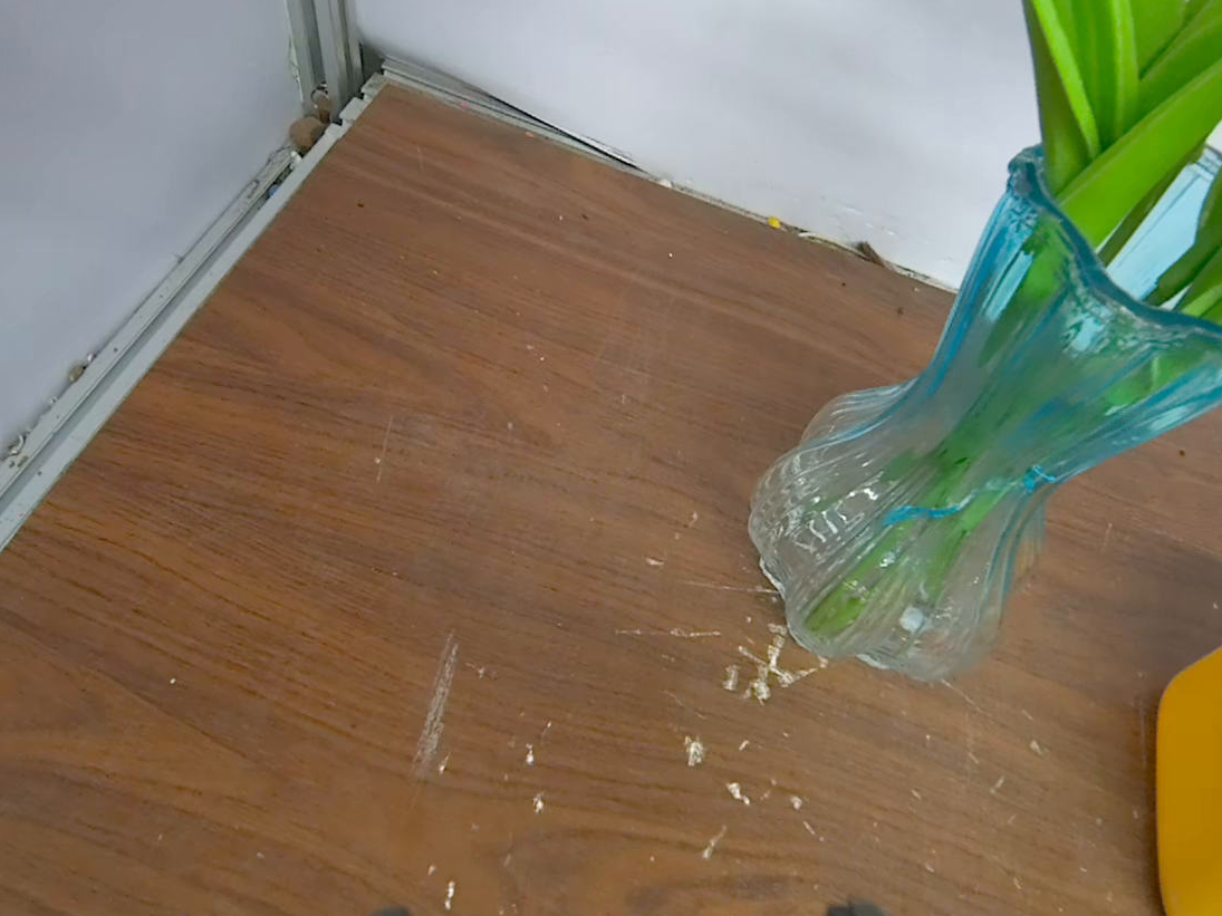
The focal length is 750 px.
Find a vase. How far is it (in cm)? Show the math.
Pixel: (898, 512)
Edge pixels: (785, 603), (1197, 225)
Apparent size = sqrt((1197 - 785)**2 + (603 - 225)**2) = 559 px
Physical size ~ 18.4 cm
Distance from the camera = focal length * physical size / apparent size = 750 * 18.4 / 559 = 24.7 cm
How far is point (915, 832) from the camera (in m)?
0.303
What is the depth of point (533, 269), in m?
0.416
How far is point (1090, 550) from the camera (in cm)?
39.0
